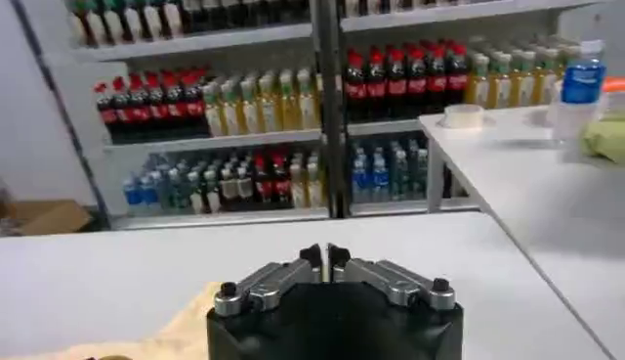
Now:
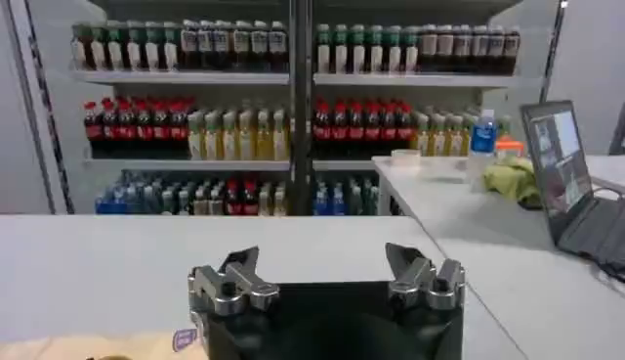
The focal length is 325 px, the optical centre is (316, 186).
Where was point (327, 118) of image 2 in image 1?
[361, 73]
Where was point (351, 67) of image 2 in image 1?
[387, 5]
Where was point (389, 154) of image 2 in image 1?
[441, 111]
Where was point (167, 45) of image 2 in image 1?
[167, 7]
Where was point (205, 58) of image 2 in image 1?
[211, 16]
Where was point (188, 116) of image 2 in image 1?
[204, 88]
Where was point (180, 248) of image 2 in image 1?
[174, 285]
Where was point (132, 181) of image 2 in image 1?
[157, 164]
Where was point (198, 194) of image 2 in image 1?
[225, 173]
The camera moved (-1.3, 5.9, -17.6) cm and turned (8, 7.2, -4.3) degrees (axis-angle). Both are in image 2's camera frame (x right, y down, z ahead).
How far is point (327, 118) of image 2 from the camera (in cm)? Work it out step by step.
Match in image 1: (361, 73)
Lens distortion: small
Corrected for the turn = (361, 73) rotated by (-8, -7.2, 4.3) degrees = (325, 125)
Parallax in y = 125 − 118 = 7 px, too small to triangulate
Estimated depth ≈ 136.8 cm
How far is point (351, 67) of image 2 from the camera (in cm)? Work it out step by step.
Match in image 1: (387, 5)
Lens distortion: small
Corrected for the turn = (387, 5) rotated by (-8, -7.2, 4.3) degrees = (353, 67)
Parallax in x = 353 − 351 = 2 px, too small to triangulate
Estimated depth ≈ 136.5 cm
